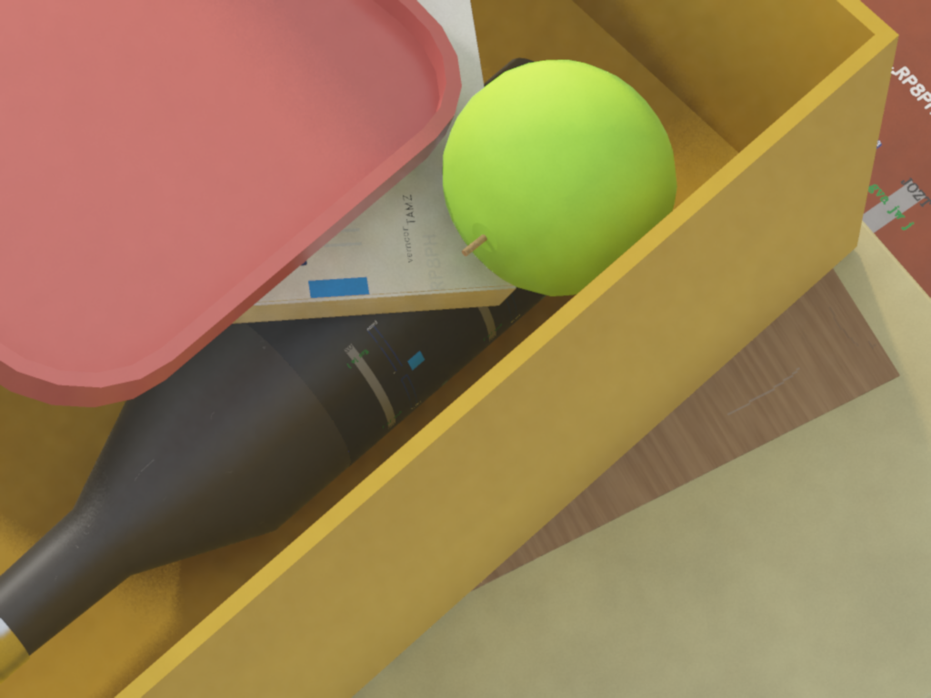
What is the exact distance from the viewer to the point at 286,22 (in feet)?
4.04

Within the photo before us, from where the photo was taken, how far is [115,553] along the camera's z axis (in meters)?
1.23

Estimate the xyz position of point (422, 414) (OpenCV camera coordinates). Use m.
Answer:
(-0.016, 0.025, 1.304)

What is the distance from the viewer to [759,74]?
127.7cm

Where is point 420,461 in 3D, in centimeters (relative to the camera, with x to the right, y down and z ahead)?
(-1.5, 3.7, 112.4)

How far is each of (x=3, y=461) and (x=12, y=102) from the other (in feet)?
0.59

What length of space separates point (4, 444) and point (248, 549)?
0.10 meters

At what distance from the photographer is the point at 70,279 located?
114.0 cm

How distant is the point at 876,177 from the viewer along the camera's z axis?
2.36 m

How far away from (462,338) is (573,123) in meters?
0.12

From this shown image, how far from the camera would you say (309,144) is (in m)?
1.20

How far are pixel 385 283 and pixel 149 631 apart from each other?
164mm

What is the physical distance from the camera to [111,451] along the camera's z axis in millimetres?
1239

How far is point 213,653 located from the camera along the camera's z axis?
3.636 ft

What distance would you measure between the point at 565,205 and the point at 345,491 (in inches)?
7.08

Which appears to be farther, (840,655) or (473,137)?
(840,655)

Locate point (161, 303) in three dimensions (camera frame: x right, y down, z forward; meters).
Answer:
(-0.101, -0.015, 1.145)

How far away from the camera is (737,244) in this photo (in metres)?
1.21

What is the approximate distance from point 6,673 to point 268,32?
24.6 centimetres
